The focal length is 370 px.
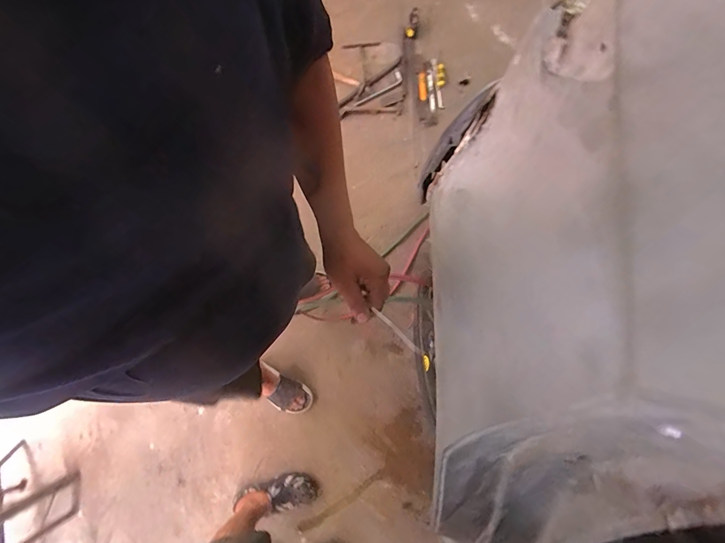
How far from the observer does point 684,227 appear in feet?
1.07

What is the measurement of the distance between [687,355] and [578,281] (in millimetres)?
129

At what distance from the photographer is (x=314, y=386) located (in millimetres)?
1398

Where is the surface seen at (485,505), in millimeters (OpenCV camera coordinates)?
(212, 405, 644)

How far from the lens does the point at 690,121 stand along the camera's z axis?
12.98 inches

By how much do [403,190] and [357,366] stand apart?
0.76 metres

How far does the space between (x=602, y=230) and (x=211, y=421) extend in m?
1.39

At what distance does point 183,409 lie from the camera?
4.471 ft

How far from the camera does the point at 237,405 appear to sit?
54.71 inches

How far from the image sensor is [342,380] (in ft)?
4.61

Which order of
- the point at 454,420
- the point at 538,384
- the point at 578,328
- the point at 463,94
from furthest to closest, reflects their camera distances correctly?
the point at 463,94 → the point at 454,420 → the point at 538,384 → the point at 578,328

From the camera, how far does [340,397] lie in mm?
1382

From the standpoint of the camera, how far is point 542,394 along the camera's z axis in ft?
1.51

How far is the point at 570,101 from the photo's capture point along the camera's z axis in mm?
468

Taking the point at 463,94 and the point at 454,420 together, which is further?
the point at 463,94

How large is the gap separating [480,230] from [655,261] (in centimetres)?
29.8

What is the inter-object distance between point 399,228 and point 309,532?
1.16 metres

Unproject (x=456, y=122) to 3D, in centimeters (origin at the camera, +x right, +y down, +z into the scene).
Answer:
(29.7, -47.1, 117.8)

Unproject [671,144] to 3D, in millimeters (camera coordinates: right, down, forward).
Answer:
(286, -118, 345)

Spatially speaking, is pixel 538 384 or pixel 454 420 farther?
pixel 454 420

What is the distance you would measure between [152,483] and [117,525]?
15.3 cm

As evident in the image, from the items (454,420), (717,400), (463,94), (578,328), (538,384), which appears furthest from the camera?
(463,94)

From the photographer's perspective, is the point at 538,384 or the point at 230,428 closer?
the point at 538,384
